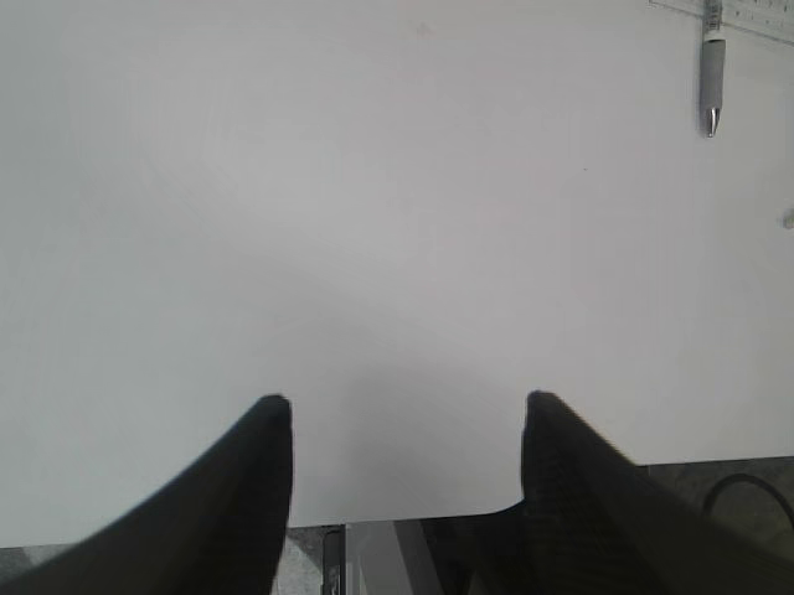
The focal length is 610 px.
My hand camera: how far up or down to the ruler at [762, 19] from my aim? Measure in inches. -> Up: 3.3 in
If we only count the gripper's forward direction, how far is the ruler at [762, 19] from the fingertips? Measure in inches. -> About 11.8 in
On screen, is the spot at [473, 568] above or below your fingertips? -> Below
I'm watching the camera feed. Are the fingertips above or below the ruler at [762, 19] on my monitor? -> Below
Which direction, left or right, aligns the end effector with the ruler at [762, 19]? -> Right
